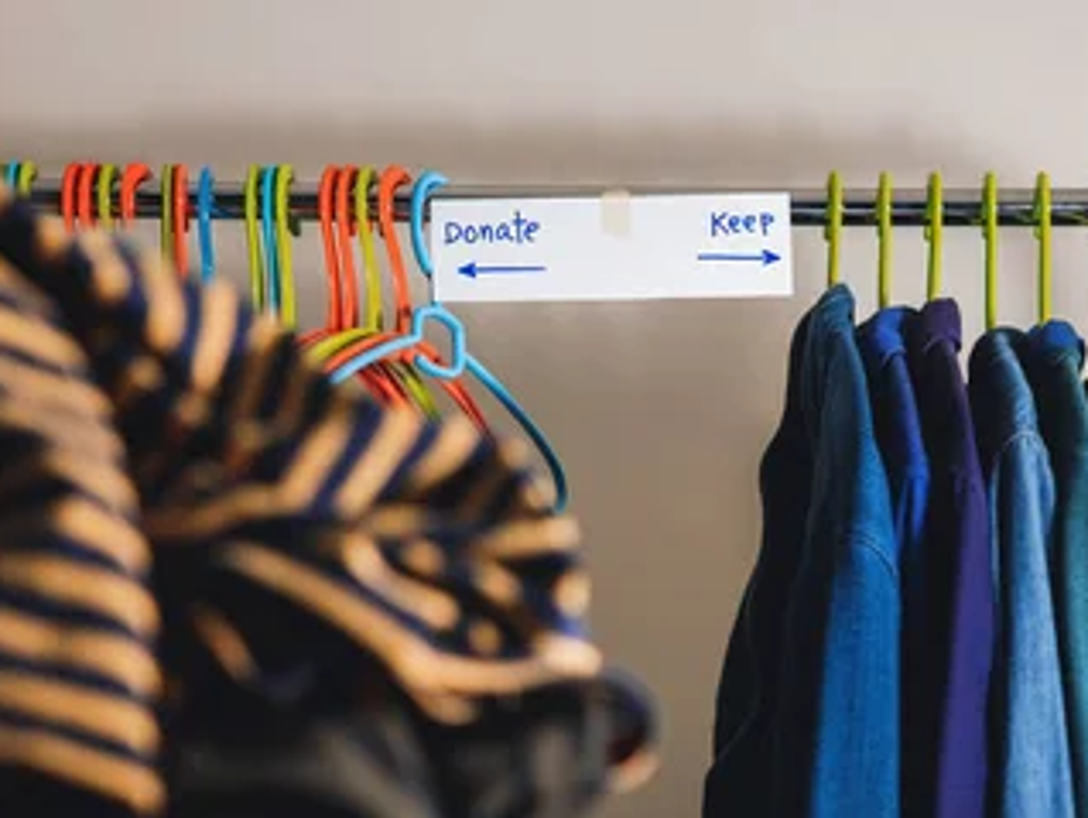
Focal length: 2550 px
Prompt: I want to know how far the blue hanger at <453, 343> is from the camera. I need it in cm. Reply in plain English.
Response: The depth of the blue hanger at <453, 343> is 158.0 centimeters.

